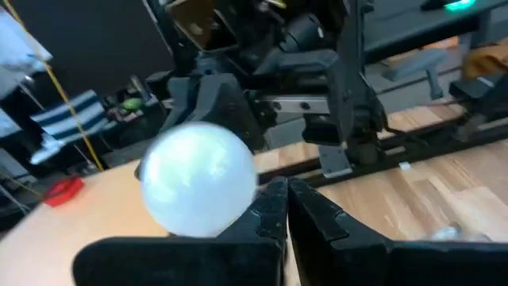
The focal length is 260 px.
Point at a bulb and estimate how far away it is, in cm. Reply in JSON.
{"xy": [199, 179], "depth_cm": 12.1}
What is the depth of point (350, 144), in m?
0.45
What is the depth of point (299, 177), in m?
0.51
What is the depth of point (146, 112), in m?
1.73
